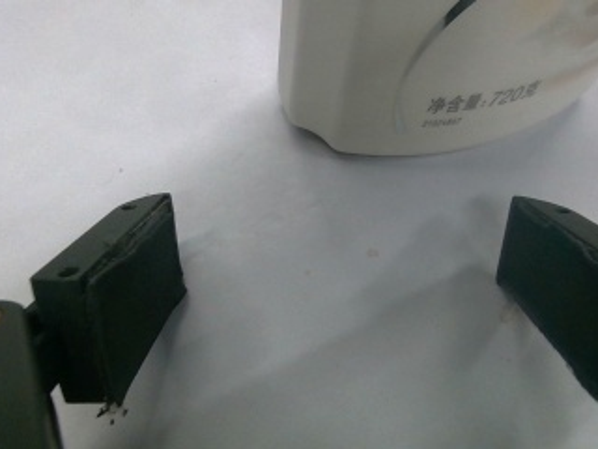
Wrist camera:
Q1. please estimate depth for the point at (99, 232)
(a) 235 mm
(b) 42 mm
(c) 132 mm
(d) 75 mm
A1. d

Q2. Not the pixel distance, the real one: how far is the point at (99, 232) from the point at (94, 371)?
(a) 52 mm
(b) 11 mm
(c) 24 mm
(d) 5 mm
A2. c

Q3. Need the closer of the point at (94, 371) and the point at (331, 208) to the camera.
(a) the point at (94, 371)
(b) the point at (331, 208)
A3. a

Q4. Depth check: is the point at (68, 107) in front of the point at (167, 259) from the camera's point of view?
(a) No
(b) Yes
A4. a

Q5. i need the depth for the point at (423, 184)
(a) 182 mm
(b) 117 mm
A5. b

